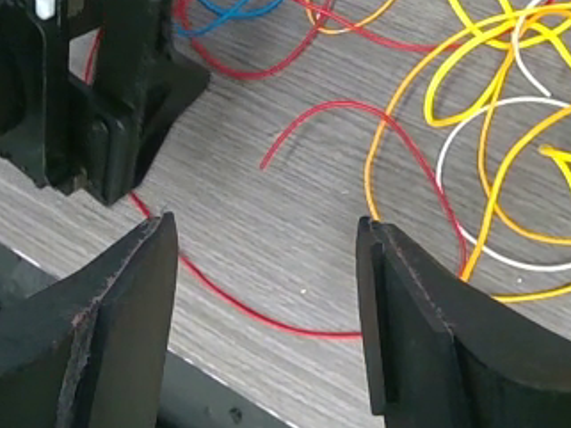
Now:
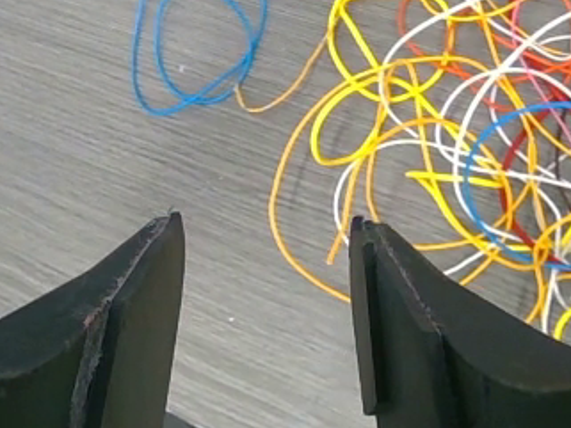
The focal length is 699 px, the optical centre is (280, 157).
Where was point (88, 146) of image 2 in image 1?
hidden
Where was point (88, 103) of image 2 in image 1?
hidden
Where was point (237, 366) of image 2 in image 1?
[307, 345]
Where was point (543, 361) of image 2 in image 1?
on the gripper
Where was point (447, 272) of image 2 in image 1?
out of view
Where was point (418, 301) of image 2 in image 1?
on the gripper
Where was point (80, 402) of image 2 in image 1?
on the gripper
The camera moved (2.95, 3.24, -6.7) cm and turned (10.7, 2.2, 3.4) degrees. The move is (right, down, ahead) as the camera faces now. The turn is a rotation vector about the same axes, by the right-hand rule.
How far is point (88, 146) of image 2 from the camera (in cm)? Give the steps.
Same point in image 1: hidden, so can't triangulate
Depth by eye ≈ 40.7 cm
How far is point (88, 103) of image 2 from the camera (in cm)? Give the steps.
Same point in image 1: hidden, so can't triangulate
Depth by eye ≈ 41.2 cm
